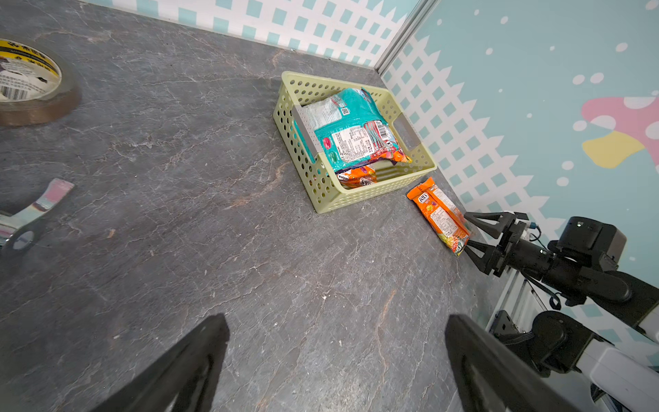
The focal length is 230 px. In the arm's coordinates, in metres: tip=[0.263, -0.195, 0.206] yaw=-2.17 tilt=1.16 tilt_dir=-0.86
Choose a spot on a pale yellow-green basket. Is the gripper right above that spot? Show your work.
Pale yellow-green basket: pixel (303, 89)
Spot straight below the gripper: (236, 358)
Error right in the image ≈ 0.013 m
Error up in the image ≈ 0.364 m
Image right, in the arm's axes = (cos(yaw), sin(yaw)) = (cos(-2.17), sin(-2.17)) = (-0.564, -0.826)
Image up, in the arm's axes = (-sin(yaw), cos(yaw)) = (0.826, -0.564)
Move = error right * image right + error up * image up = 0.013 * (-0.564, -0.826) + 0.364 * (0.826, -0.564) = (0.293, -0.216) m
Target = tip + move = (0.263, -0.195) + (0.293, -0.216) = (0.556, -0.411) m
Distance to move = sqrt(0.293^2 + (-0.216)^2) = 0.364 m
Lined up (within 0.02 m)? 0.364 >= 0.02, so no
